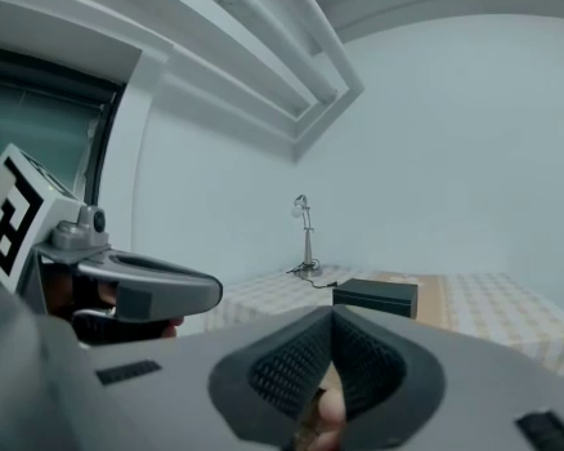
More than 200 centimetres between the camera and pixel (x=413, y=249)? (Y/N)
Answer:
N
distance from camera to pixel (x=235, y=286)? (Unit: cm) Round it.
Answer:
87 centimetres
What's the depth of pixel (x=267, y=133) in this frame? (Unit: cm) Round it.
Answer:
117 centimetres
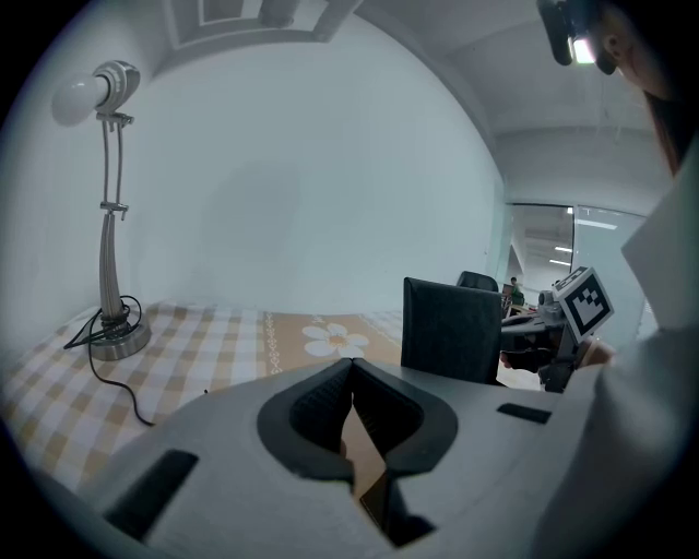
More than 70 centimetres between the camera and pixel (x=274, y=138)? (Y/N)
Answer:
N
distance from camera to pixel (x=300, y=389)? (Unit: cm) Round it.
Answer:
7 centimetres
What's the depth of pixel (x=293, y=304) in this frame? (Unit: cm) Round it.
Answer:
50 centimetres
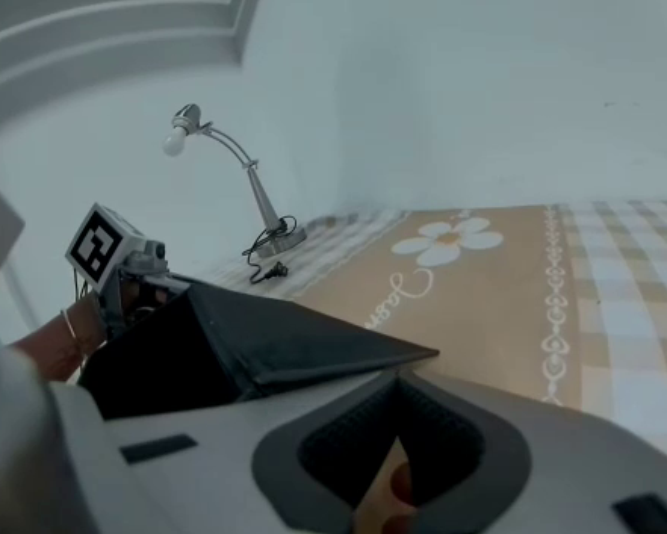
More than 30 centimetres between the camera and pixel (x=369, y=86)? (Y/N)
Answer:
Y
distance from camera to pixel (x=501, y=79)? (Unit: cm) Round it.
Answer:
26 centimetres
What's the depth of pixel (x=374, y=183) in this frame? (Unit: cm) Round it.
Answer:
57 centimetres
